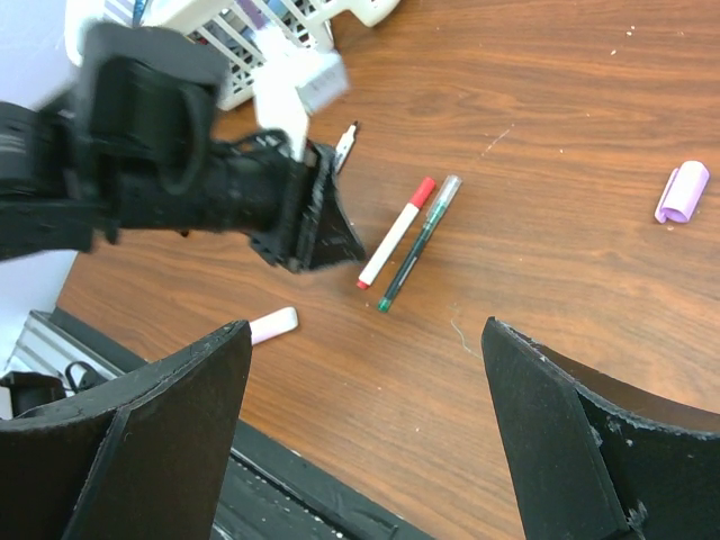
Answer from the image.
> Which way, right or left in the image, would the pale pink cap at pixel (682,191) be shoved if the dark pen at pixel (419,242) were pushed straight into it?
Right
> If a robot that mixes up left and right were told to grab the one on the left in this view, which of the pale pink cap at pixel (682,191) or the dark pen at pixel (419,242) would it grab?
The pale pink cap
